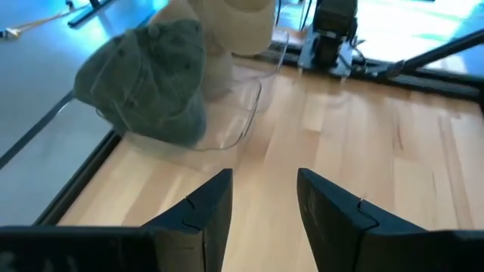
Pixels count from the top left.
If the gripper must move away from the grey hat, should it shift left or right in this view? Right.
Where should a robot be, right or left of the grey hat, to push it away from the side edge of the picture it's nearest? Left.
